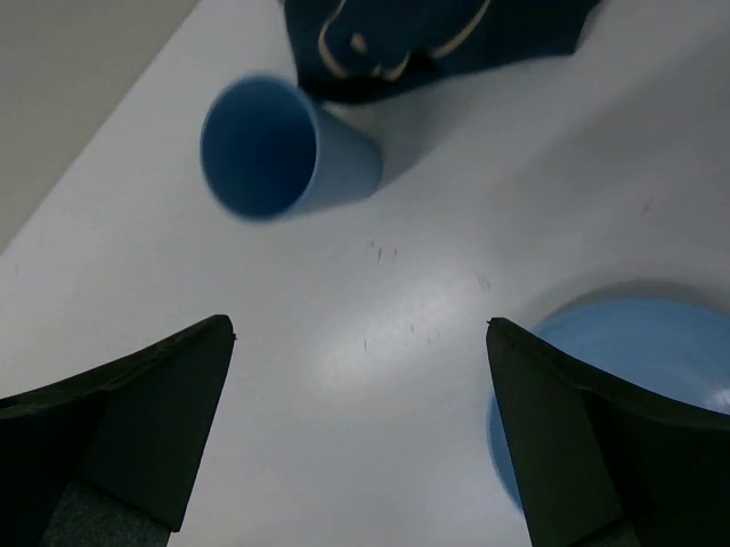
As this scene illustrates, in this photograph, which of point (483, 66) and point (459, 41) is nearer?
point (459, 41)

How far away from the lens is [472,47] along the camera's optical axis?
254 mm

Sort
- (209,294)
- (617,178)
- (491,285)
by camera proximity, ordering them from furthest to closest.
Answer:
(209,294), (491,285), (617,178)

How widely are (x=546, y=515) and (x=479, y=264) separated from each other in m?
0.258

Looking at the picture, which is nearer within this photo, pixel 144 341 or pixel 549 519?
pixel 549 519

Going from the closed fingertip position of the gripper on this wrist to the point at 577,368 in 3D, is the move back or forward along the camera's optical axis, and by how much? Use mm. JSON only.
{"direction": "back", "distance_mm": 51}

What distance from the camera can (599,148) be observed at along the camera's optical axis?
1.005 feet

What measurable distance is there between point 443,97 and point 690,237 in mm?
198

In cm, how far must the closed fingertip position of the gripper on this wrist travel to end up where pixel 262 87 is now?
18.4

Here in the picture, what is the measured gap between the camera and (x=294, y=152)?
342 mm

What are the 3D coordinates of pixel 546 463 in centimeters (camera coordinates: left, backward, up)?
(-3.8, -9.9, -4.3)

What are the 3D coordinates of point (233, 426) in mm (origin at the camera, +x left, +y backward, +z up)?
(146, -460, -162)

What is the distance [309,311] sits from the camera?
1.343 ft

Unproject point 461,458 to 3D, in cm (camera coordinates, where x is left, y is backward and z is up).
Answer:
(-7.2, -37.0, -15.7)

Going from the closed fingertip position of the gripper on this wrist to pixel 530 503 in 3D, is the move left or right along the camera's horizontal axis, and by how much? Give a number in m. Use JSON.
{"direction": "right", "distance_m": 0.044}

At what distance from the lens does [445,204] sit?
351 millimetres

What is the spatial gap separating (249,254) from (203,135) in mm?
167

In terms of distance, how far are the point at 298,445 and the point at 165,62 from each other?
15.75 inches

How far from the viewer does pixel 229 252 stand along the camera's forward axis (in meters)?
0.436

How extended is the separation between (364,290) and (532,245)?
0.463 ft

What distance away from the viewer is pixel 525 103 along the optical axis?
0.321 meters

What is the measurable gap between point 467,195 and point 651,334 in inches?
6.35

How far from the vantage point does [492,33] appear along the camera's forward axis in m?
0.252

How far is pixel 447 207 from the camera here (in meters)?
0.350

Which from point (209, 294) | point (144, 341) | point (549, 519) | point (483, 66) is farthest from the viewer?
point (144, 341)

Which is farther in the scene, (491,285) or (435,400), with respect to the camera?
(435,400)

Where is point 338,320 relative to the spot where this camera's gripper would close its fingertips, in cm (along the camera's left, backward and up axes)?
(2.7, -25.0, -2.6)
